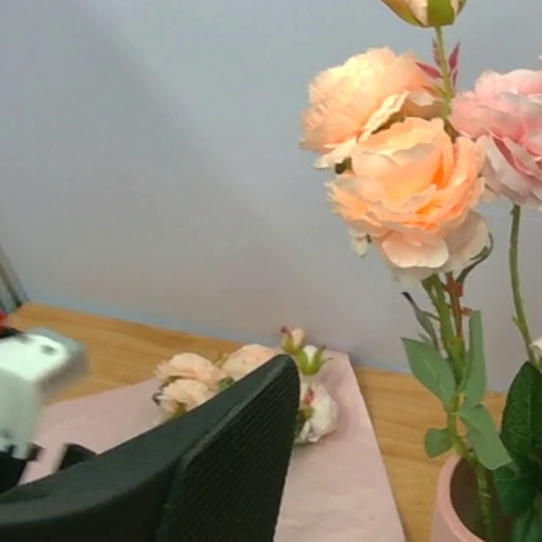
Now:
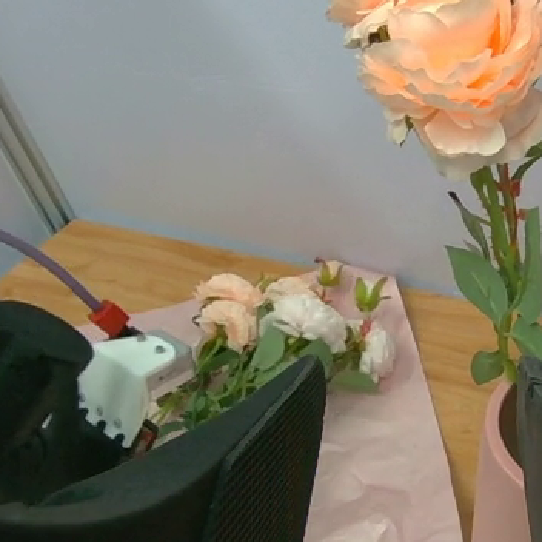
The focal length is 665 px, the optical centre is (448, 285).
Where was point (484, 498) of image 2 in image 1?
out of view
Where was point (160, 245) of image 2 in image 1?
[117, 327]
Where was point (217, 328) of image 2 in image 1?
[178, 406]
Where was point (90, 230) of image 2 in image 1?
[42, 313]
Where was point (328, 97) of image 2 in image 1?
[287, 190]
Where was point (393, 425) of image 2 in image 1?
[349, 499]
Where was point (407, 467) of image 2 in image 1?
[363, 539]
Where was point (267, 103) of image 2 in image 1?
[228, 195]
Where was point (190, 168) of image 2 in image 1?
[150, 253]
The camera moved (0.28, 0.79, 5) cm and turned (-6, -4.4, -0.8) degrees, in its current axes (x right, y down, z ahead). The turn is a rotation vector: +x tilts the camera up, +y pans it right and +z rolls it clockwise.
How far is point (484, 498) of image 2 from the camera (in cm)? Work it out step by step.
Same point in image 1: out of view, so can't triangulate
Depth by eye ~ 31.5 cm
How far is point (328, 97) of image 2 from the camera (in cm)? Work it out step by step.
Same point in image 1: (287, 190)
Lens distortion: small
Without the rotation = (287, 190) rotated by (6, 4.4, 0.8) degrees = (339, 118)
Shift in y = 118 - 97 = 21 px
Pixels from centre = 118 - 285 = -167 px
Depth = (focal length * move down - pixels from centre * move ahead) / shift = (665 * 0.79 - (-167) * 5) / 21 = (525.35 - (-835)) / 21 = 1360.35 / 21 = 64.8 cm
